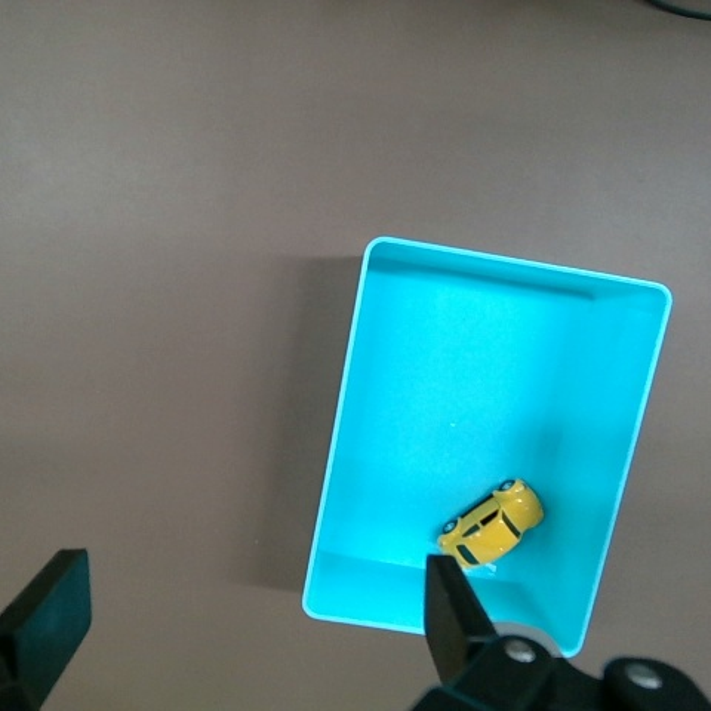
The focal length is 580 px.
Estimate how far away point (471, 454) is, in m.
0.563
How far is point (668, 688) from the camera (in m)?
0.092
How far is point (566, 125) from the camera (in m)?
0.525
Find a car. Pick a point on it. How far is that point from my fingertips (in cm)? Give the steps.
Where the fingertips would meet: pixel (262, 566), depth ≈ 16.4 cm
Car: pixel (492, 522), depth ≈ 53.3 cm
Ahead = object depth − fingertip depth = 53.3 − 16.4 = 36.9 cm
Right of the fingertips ≈ 19.1 cm
Down from the fingertips ≈ 9.4 cm
Straight-line distance = √(ahead² + right² + down²) = √(36.9² + 19.1² + 9.4²) = 42.6 cm
